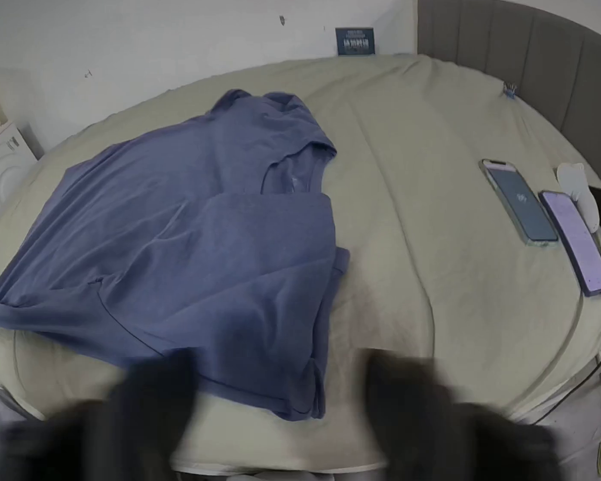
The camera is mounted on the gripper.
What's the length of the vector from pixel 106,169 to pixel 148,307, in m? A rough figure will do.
Roughly 0.36 meters.
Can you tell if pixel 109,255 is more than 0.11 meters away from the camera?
Yes.
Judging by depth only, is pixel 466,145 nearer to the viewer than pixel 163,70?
Yes.
